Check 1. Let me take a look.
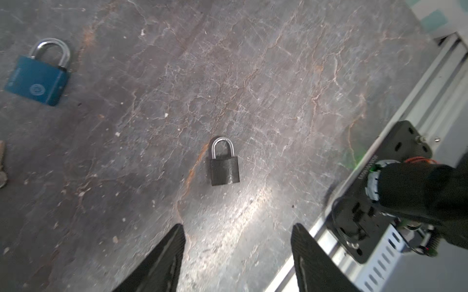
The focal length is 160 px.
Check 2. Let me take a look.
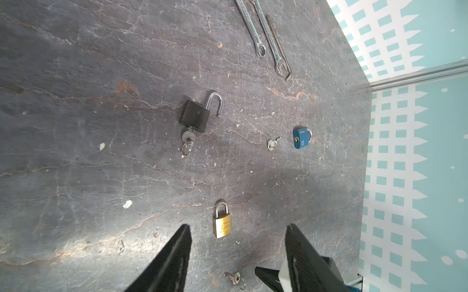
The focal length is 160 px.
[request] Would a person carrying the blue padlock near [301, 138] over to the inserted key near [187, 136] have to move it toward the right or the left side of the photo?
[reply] left
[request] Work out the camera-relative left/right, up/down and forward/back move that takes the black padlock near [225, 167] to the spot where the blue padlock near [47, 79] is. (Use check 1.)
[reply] 16.7 cm to the left, 8.2 cm up, 2.7 cm back
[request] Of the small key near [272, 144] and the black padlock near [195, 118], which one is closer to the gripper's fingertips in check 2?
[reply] the black padlock
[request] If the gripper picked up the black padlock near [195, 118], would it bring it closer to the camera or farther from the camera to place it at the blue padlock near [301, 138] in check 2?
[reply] farther
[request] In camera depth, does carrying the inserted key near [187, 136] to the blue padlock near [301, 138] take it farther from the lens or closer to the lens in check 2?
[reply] farther
